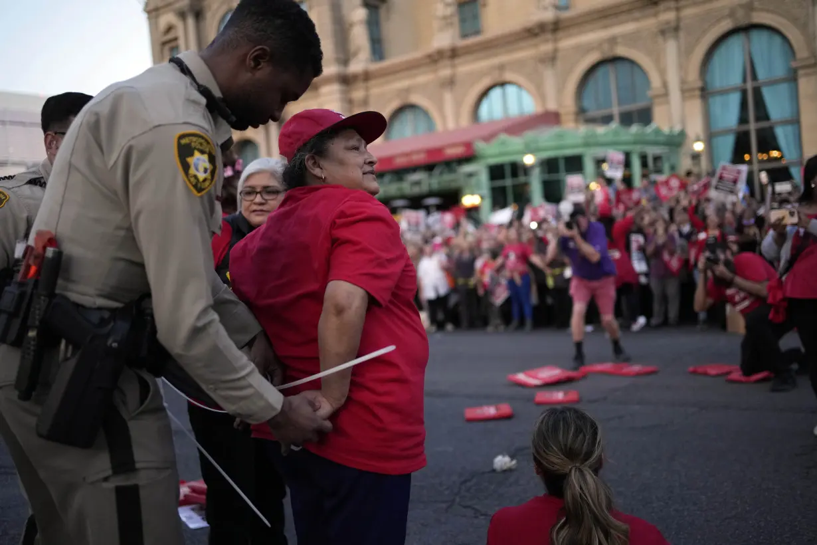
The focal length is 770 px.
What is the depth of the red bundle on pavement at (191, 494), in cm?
465.2
